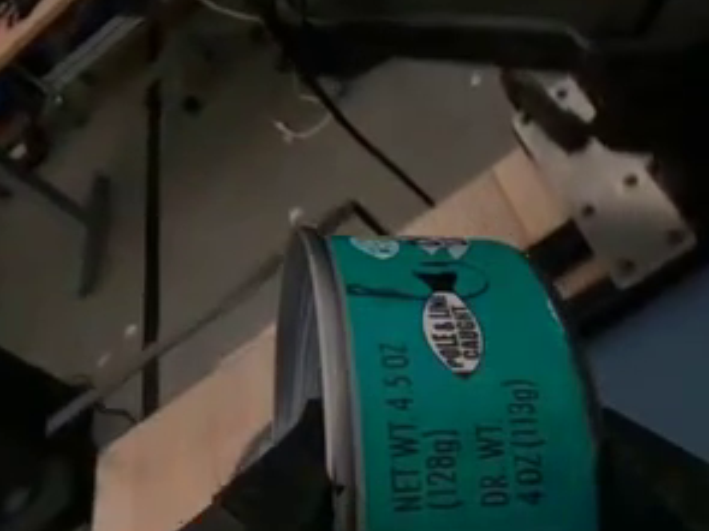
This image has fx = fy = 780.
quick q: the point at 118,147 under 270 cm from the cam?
No.
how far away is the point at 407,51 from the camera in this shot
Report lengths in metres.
Roughly 0.482 m.
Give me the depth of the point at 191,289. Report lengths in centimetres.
Roughly 249.6 cm.
